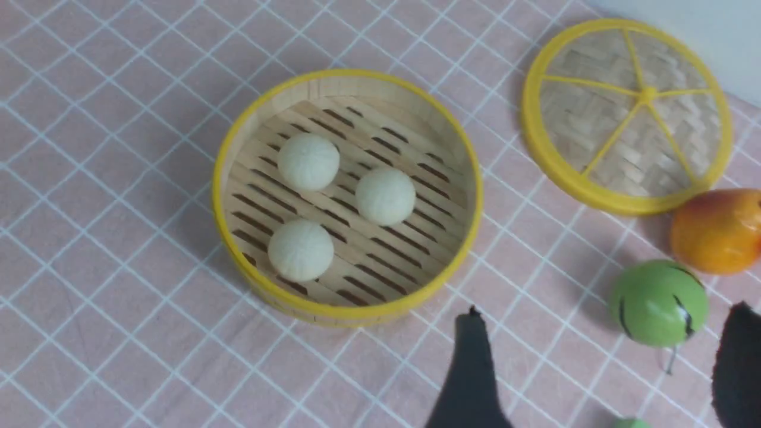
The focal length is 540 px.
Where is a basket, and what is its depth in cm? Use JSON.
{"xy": [389, 126], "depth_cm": 49.5}
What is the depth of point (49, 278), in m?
0.450
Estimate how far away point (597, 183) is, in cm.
50.8
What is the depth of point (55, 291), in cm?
44.8
